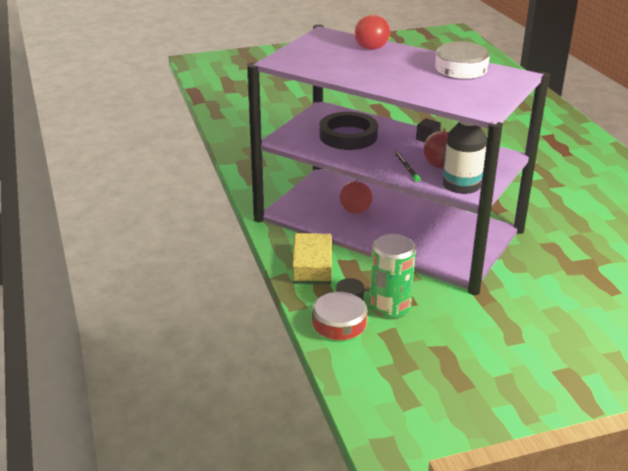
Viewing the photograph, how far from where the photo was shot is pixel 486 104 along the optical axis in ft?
4.317

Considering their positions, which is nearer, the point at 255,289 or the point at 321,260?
the point at 321,260

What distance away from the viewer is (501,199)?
1.673 metres

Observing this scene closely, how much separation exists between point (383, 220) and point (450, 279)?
207 millimetres

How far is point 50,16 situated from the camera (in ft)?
16.463

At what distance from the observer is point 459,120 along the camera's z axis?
128.9 cm

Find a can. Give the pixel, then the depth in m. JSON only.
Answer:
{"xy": [340, 316], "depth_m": 1.319}

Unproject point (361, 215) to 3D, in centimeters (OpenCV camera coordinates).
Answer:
(8.8, -3.7, 160.6)

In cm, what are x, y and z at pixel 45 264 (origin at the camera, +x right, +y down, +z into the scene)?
(-43.0, 4.6, 138.9)

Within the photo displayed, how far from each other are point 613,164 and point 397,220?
520 millimetres

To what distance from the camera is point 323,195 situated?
1665 mm

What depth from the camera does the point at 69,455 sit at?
1.159 m

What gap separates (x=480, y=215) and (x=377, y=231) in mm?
266

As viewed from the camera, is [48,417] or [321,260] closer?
[48,417]

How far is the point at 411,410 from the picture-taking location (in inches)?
47.35

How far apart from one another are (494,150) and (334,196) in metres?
0.452

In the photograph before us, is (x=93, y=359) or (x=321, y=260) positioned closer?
(x=321, y=260)

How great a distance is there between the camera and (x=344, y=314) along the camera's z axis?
4.341 ft
